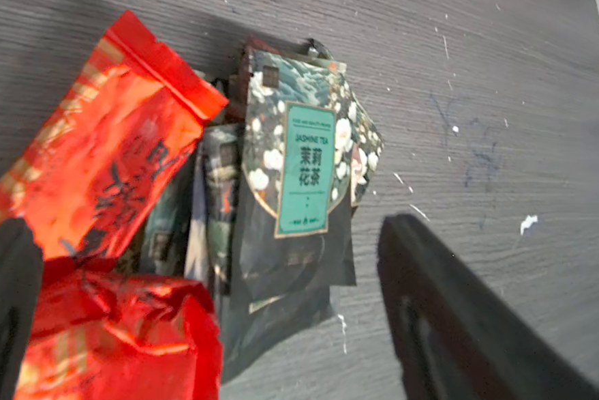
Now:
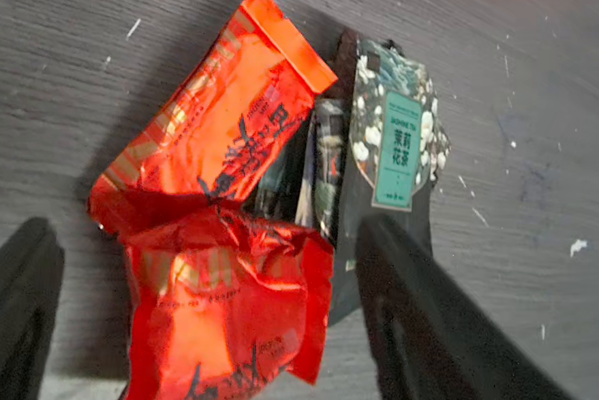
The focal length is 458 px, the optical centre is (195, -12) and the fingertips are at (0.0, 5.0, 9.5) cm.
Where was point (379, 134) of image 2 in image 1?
[281, 156]
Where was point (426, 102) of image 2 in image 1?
[341, 108]
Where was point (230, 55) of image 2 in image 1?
[93, 93]
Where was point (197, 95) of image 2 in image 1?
[52, 146]
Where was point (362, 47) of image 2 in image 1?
[257, 62]
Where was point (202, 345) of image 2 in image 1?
out of view
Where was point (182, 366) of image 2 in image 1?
out of view
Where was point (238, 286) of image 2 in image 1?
[98, 368]
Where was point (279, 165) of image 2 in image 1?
[169, 204]
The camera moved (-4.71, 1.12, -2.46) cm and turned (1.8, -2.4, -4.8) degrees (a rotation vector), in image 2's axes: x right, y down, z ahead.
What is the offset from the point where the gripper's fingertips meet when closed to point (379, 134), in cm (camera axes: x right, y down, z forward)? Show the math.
Match in image 1: (281, 156)
Lens distortion: small
Without the rotation = (281, 156) rotated by (-1.8, 2.4, 4.8) degrees = (287, 182)
Shift in x = 287 - 379 = -92 px
Pixels from centre = 287 - 195 = 92 px
Depth = (focal length × move right - pixels from centre × move ahead) / shift = (458 × (-4.71) - 92 × (-2.46)) / (-92) = (-2157.18 - (-226.32)) / (-92) = -1930.86 / (-92) = 21.0 cm
Right of the camera ≈ 8.4 cm
Down from the camera ≈ 6.3 cm
Offset = (right, down, depth) - fingertips = (8.4, 6.3, 21.0) - (0.0, 5.0, 9.5) = (8.4, 1.3, 11.5) cm
Would closing now pinch that exact spot? no
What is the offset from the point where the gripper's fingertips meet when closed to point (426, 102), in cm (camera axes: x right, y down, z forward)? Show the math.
Match in image 1: (341, 108)
Lens distortion: small
Without the rotation = (341, 108) rotated by (-1.8, 2.4, 4.8) degrees = (352, 138)
Shift in x = 352 - 426 = -74 px
Pixels from centre = 352 - 195 = 157 px
Depth = (focal length × move right - pixels from centre × move ahead) / shift = (458 × (-4.71) - 157 × (-2.46)) / (-74) = (-2157.18 - (-386.22)) / (-74) = -1770.96 / (-74) = 23.9 cm
Right of the camera ≈ 12.0 cm
Down from the camera ≈ 5.6 cm
Offset = (right, down, depth) - fingertips = (12.0, 5.6, 23.9) - (0.0, 5.0, 9.5) = (12.0, 0.6, 14.4) cm
Would closing now pinch that exact spot? no
